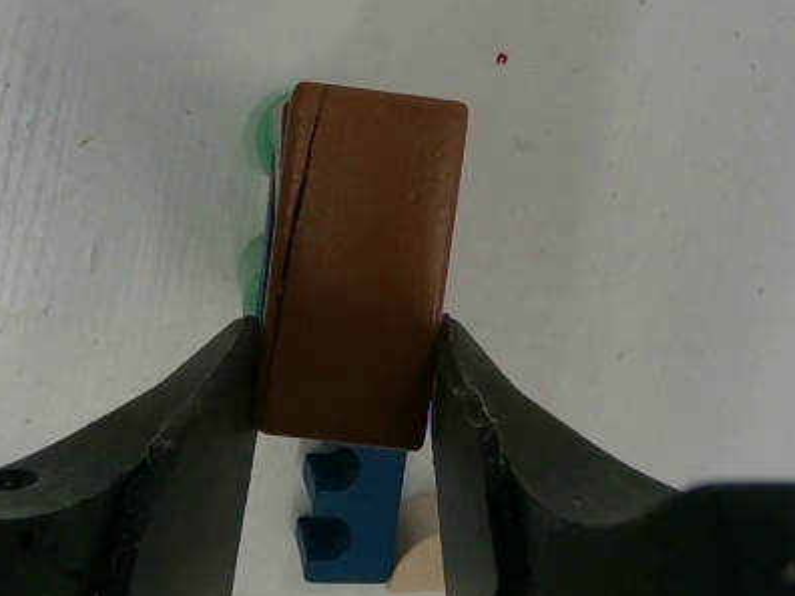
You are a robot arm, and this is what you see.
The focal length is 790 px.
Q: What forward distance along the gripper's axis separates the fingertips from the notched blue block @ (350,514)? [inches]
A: 0.6 in or so.
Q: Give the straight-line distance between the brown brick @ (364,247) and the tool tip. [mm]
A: 26 mm in a straight line.
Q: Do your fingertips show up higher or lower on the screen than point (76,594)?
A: The fingertips are higher in the photo.
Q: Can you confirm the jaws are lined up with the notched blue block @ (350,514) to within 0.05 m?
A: Nope
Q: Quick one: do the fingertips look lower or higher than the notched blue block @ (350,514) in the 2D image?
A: The fingertips are higher in the 2D image.
